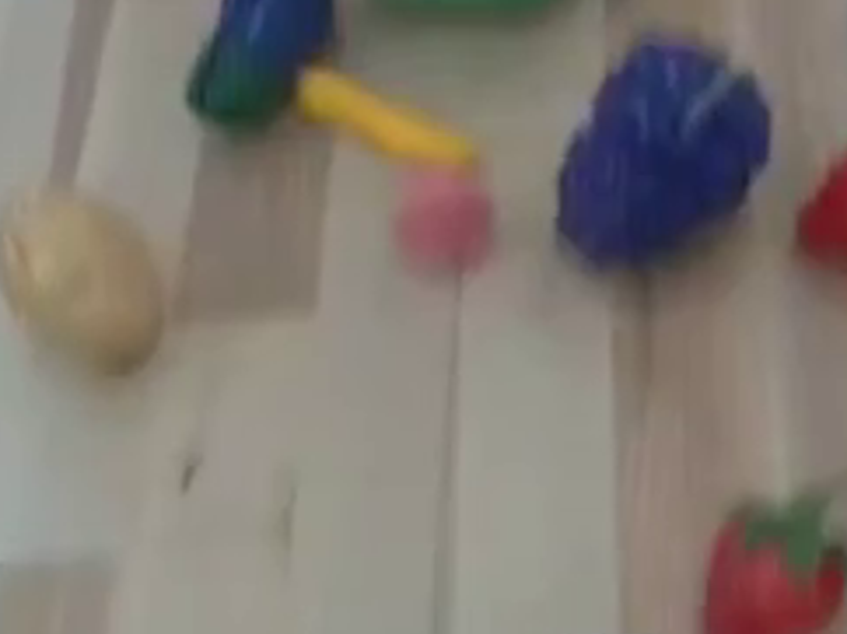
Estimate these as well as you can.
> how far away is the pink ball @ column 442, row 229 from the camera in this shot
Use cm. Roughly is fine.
32
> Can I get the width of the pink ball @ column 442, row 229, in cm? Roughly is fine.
3
